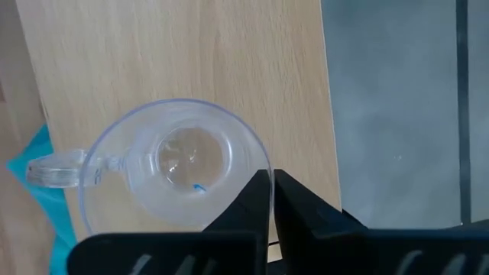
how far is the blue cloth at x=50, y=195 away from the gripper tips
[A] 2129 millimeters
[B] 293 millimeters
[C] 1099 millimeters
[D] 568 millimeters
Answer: B
